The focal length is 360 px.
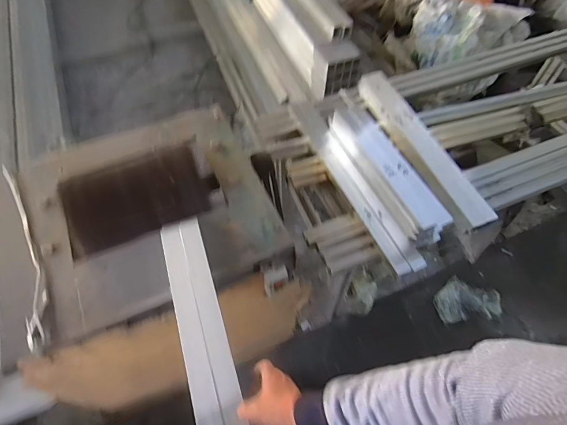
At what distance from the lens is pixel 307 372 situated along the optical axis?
129.4cm

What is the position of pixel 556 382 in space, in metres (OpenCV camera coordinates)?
(0.180, 0.112, 0.237)

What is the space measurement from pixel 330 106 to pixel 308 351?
0.90 m

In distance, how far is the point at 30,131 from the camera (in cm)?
155.3

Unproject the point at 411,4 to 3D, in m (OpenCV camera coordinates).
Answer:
(0.686, -1.120, 1.936)

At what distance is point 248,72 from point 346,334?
4.713 ft

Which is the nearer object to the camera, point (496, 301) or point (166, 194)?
point (166, 194)

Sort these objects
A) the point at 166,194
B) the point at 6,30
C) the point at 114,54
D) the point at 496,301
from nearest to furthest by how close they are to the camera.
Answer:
the point at 166,194 → the point at 496,301 → the point at 6,30 → the point at 114,54

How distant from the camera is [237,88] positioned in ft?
6.44

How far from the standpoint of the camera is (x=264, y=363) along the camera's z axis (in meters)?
0.61

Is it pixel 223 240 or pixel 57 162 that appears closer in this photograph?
pixel 223 240

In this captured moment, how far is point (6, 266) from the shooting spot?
0.73 metres

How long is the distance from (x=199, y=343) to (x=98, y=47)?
2.18m

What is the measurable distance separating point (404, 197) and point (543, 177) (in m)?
0.66

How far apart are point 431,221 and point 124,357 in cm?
77.7

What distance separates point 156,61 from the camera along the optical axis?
2206 mm

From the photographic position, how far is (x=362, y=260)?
3.217ft

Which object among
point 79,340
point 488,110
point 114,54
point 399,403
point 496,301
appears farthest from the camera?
point 114,54

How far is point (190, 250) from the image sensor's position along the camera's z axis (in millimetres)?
735

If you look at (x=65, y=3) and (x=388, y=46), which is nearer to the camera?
(x=388, y=46)

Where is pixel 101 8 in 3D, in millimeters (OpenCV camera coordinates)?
(-1177, -1315, 2323)

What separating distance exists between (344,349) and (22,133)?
5.156 feet

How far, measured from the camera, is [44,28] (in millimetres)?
1965
